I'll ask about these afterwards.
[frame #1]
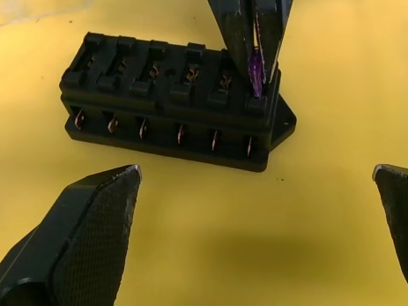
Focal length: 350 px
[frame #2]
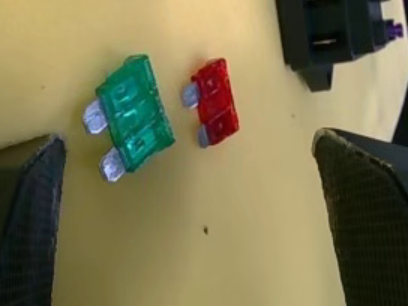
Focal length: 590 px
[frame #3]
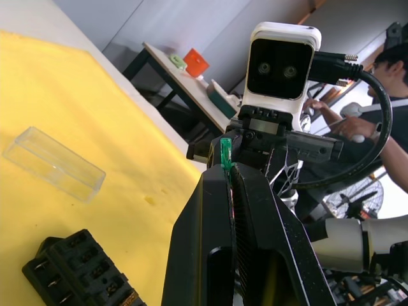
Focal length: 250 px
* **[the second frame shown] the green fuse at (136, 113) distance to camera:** 11cm
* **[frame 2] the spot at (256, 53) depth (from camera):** 17cm
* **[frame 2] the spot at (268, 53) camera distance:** 18cm
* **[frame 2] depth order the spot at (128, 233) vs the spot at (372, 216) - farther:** the spot at (128, 233)
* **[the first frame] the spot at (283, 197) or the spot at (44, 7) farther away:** the spot at (44, 7)
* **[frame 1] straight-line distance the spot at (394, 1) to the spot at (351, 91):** 8cm
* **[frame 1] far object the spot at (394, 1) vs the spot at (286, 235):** the spot at (394, 1)
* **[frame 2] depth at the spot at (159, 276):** 11cm
